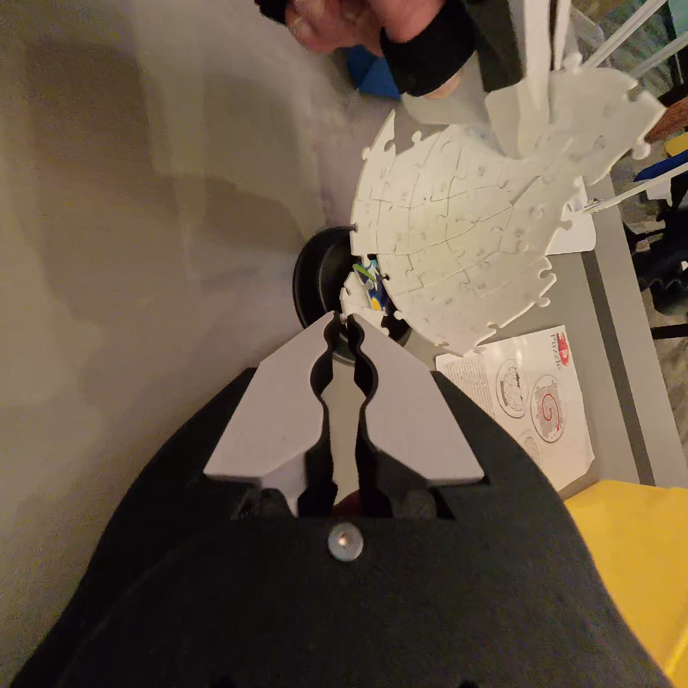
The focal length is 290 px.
Input: Please tell me the depth of the spot at 204,485 as seen from the camera.
Output: Around 2.4 in
Input: is the spot at 158,453 more distant from the lens than the spot at 419,31
Output: No
Input: What distance separates the spot at 649,571 from the camera?
Output: Around 6.4 in
Input: Guess how far the spot at 505,382 is from the lens.
Output: Around 9.9 in
Input: Along the viewing direction, how far away is the spot at 683,429?
Output: Around 104.5 in
Input: Less than 10 in between the lens and the spot at 108,386?
Output: Yes
Input: Straight-line distance, the spot at 649,571 to the spot at 158,453?
Output: Around 10.0 in
